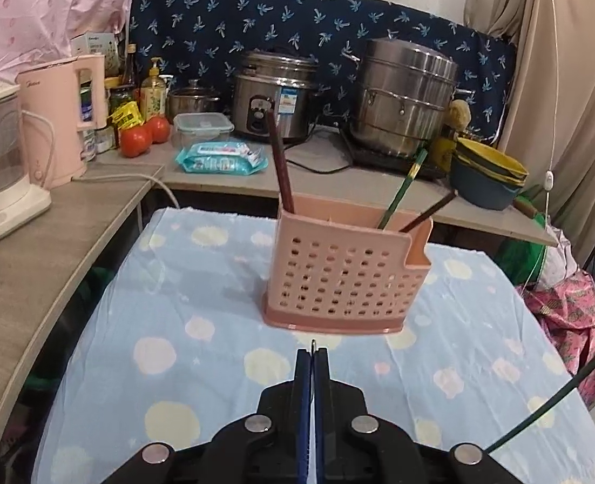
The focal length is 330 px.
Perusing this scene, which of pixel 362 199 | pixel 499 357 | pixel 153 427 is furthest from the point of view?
pixel 362 199

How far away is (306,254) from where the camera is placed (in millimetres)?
336

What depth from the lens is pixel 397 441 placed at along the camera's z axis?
6.6 cm

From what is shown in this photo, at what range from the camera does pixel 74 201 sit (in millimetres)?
475

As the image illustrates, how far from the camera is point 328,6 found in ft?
3.017

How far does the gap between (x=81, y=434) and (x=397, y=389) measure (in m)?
0.331

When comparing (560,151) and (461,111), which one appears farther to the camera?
(560,151)

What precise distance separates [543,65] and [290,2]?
0.931m

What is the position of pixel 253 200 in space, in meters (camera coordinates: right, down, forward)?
(-0.093, -0.088, 0.699)

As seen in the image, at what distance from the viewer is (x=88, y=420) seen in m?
0.233

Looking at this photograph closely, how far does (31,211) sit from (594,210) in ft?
5.756

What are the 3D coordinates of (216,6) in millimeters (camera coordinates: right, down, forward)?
(-286, -818, 910)

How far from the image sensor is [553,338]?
2.568 ft

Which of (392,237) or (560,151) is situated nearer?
(392,237)

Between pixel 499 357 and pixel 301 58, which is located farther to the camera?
pixel 301 58

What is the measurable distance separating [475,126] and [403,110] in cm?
47.4

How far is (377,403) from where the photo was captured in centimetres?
30.9

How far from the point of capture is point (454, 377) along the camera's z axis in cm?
34.8

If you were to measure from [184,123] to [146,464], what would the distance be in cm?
84.8

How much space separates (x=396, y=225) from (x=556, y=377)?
13.99 inches

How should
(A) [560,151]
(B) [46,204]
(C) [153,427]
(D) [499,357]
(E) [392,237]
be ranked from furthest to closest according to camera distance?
1. (A) [560,151]
2. (B) [46,204]
3. (D) [499,357]
4. (E) [392,237]
5. (C) [153,427]

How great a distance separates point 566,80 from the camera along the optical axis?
840mm

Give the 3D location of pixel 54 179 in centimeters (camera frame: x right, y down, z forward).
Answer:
(-46.4, -12.9, 50.4)
